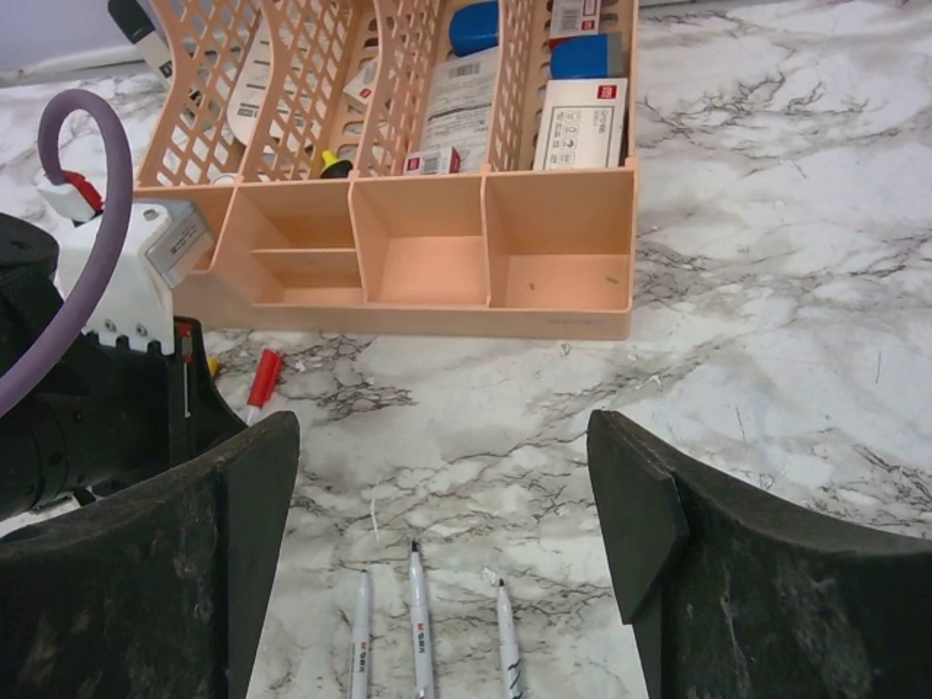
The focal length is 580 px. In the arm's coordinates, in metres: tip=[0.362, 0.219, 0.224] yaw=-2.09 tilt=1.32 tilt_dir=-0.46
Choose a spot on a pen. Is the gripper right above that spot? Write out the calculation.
Pen: at (418, 590)
Where the gripper would land: (537, 527)
Error right in the picture ≈ -0.069 m
Error up in the picture ≈ -0.033 m
Picture right, in the arm's axes = (cos(yaw), sin(yaw)) = (cos(-2.09), sin(-2.09)) = (-0.496, -0.868)
Picture up, in the arm's axes = (-sin(yaw), cos(yaw)) = (0.868, -0.496)
Move = error right × picture right + error up × picture up = -0.069 × (-0.496, -0.868) + (-0.033) × (0.868, -0.496) = (0.006, 0.076) m
New position = tip + move = (0.362, 0.219) + (0.006, 0.076) = (0.368, 0.295) m
Length of the move = √(0.006² + 0.076²) = 0.076 m
Lined up (within 0.02 m)? 0.076 ≥ 0.02, so no
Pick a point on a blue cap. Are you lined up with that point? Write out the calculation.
Blue cap: at (474, 25)
Where the gripper would land: (537, 527)
Error right in the picture ≈ -0.020 m
Error up in the picture ≈ 0.380 m
Picture right, in the arm's axes = (cos(yaw), sin(yaw)) = (cos(-2.09), sin(-2.09)) = (-0.496, -0.868)
Picture up, in the arm's axes = (-sin(yaw), cos(yaw)) = (0.868, -0.496)
Move = error right × picture right + error up × picture up = -0.020 × (-0.496, -0.868) + 0.380 × (0.868, -0.496) = (0.340, -0.171) m
New position = tip + move = (0.362, 0.219) + (0.340, -0.171) = (0.702, 0.048) m
Length of the move = √(0.340² + (-0.171)²) = 0.381 m
Lined up (within 0.02 m)? 0.381 ≥ 0.02, so no
